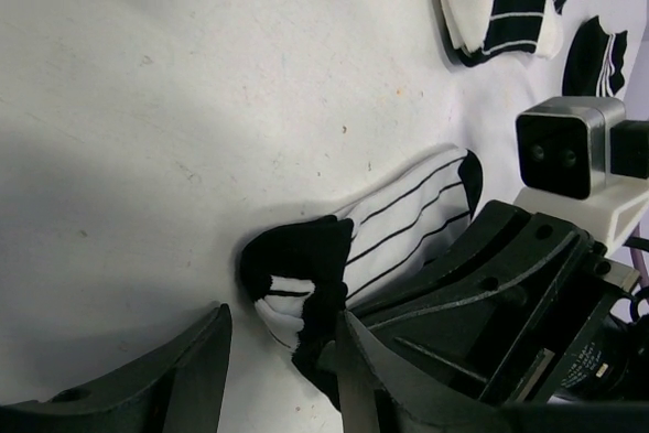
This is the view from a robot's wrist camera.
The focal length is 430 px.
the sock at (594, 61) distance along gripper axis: 0.33 metres.
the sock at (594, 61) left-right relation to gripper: Right.
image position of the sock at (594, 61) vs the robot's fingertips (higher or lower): Higher.
